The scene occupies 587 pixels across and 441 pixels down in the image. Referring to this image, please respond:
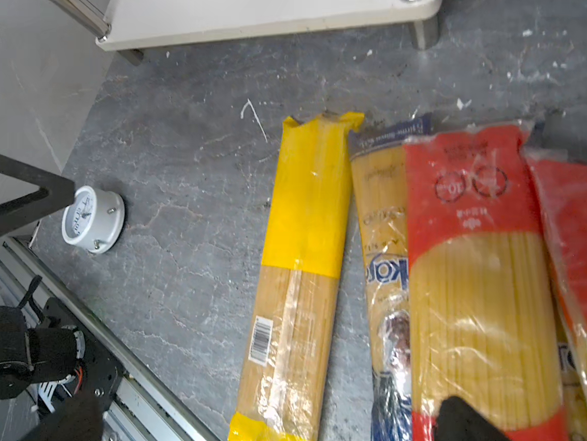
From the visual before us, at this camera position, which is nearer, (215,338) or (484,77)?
(484,77)

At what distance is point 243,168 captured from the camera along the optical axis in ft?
1.370

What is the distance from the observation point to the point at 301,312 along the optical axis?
32.0cm

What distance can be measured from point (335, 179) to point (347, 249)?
0.211 feet

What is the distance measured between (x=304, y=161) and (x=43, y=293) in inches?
18.80

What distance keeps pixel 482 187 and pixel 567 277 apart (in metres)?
0.068

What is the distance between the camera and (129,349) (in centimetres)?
43.0

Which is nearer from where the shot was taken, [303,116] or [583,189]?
[583,189]

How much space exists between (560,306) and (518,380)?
0.050m

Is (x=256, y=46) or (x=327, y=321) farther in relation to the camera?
(x=256, y=46)

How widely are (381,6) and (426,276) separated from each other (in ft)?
0.722

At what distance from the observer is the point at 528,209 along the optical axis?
0.784ft

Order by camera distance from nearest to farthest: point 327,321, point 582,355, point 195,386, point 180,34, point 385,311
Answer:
point 582,355 → point 385,311 → point 327,321 → point 195,386 → point 180,34

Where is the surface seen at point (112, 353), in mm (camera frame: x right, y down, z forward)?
(-236, 161, 441)

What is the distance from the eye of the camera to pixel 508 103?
1.019ft

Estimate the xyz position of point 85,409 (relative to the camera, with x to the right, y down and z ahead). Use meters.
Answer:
(-0.052, 0.044, 0.084)

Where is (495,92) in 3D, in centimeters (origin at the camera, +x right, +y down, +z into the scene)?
(17.5, -10.5, 31.7)

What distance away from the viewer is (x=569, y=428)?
0.222 meters

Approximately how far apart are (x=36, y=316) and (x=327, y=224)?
498 mm

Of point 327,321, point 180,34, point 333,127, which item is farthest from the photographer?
point 180,34

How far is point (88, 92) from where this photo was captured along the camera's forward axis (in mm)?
667

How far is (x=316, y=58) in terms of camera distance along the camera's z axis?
40.8cm

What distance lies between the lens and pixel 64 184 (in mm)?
219
